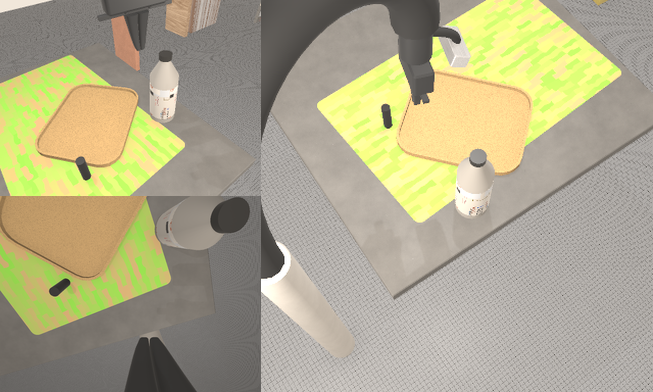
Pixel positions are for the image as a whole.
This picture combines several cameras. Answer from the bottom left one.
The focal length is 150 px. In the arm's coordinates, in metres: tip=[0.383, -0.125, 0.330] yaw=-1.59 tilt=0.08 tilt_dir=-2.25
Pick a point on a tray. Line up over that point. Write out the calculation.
Tray: pixel (69, 229)
Spot straight below the gripper: (129, 268)
Error right in the image ≈ -0.121 m
Error up in the image ≈ 0.083 m
Image right, in the arm's axes = (cos(yaw), sin(yaw)) = (cos(-1.59), sin(-1.59)) = (-0.019, -1.000)
Image up, in the arm's axes = (-sin(yaw), cos(yaw)) = (1.000, -0.019)
Move = error right × image right + error up × image up = -0.121 × (-0.019, -1.000) + 0.083 × (1.000, -0.019) = (0.085, 0.119) m
New position = tip + move = (0.383, -0.125) + (0.085, 0.119) = (0.468, -0.006) m
Length of the move = √(0.085² + 0.119²) = 0.146 m
Already lined up (within 0.02 m)? 0.146 ≥ 0.02, so no
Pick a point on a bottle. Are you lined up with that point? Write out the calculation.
Bottle: pixel (201, 221)
Spot straight below the gripper: (129, 268)
Error right in the image ≈ 0.072 m
Error up in the image ≈ 0.079 m
Image right, in the arm's axes = (cos(yaw), sin(yaw)) = (cos(-1.59), sin(-1.59)) = (-0.019, -1.000)
Image up, in the arm's axes = (-sin(yaw), cos(yaw)) = (1.000, -0.019)
Move = error right × image right + error up × image up = 0.072 × (-0.019, -1.000) + 0.079 × (1.000, -0.019) = (0.078, -0.074) m
New position = tip + move = (0.383, -0.125) + (0.078, -0.074) = (0.461, -0.199) m
Length of the move = √(0.078² + (-0.074)²) = 0.108 m
Lined up (within 0.02 m)? 0.108 ≥ 0.02, so no
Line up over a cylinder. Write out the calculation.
Cylinder: pixel (59, 287)
Spot straight below the gripper: (129, 268)
Error right in the image ≈ -0.139 m
Error up in the image ≈ -0.025 m
Image right, in the arm's axes = (cos(yaw), sin(yaw)) = (cos(-1.59), sin(-1.59)) = (-0.019, -1.000)
Image up, in the arm's axes = (-sin(yaw), cos(yaw)) = (1.000, -0.019)
Move = error right × image right + error up × image up = -0.139 × (-0.019, -1.000) + (-0.025) × (1.000, -0.019) = (-0.022, 0.139) m
New position = tip + move = (0.383, -0.125) + (-0.022, 0.139) = (0.361, 0.014) m
Length of the move = √((-0.022)² + 0.139²) = 0.141 m
Already lined up (within 0.02 m)? 0.141 ≥ 0.02, so no
